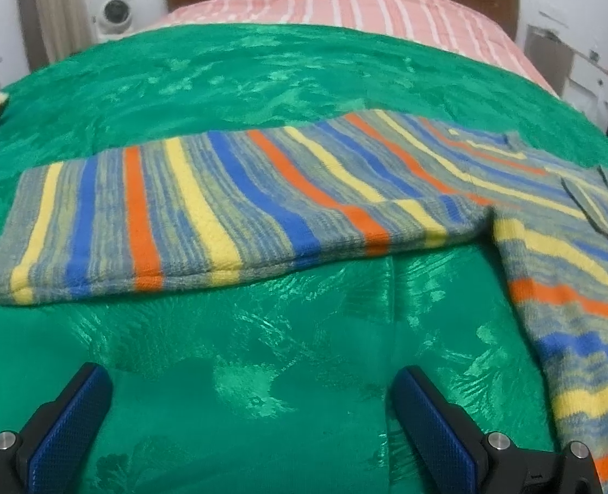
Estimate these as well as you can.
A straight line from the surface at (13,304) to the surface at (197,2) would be 1774 millimetres long.
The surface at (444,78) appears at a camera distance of 442 millimetres.
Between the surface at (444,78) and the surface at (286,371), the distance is 510 millimetres.
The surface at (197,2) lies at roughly 1296 millimetres from the camera.
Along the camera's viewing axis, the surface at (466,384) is 101 millimetres out.
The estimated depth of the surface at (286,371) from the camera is 99 millimetres.
